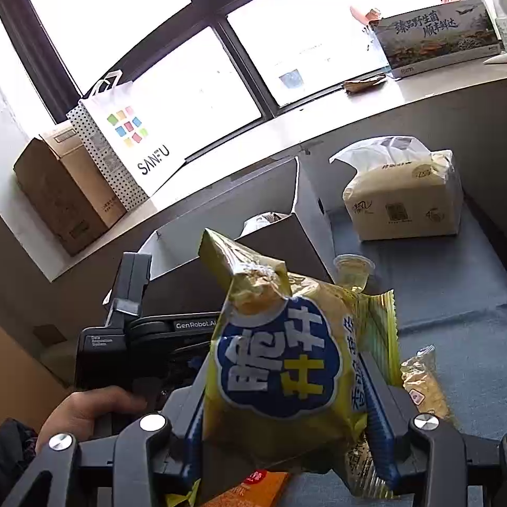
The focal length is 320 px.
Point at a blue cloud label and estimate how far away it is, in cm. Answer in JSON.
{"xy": [287, 361], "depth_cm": 8.6}
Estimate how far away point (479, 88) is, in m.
0.364
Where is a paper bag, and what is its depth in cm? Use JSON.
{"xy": [124, 146], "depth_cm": 86.0}
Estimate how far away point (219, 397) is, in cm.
8.1
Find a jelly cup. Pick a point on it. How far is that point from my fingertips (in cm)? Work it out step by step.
Where the fingertips would meet: at (289, 367), depth ≈ 12.9 cm
Jelly cup: at (352, 272), depth ≈ 35.2 cm
Ahead = object depth - fingertip depth = 35.2 - 12.9 = 22.3 cm
Right of the fingertips ≈ 7.2 cm
Down from the fingertips ≈ -4.3 cm
Total distance = sqrt(ahead^2 + right^2 + down^2) = sqrt(22.3^2 + 7.2^2 + (-4.3)^2) = 23.8 cm
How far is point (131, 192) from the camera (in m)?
0.897
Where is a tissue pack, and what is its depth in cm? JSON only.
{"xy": [402, 198], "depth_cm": 34.6}
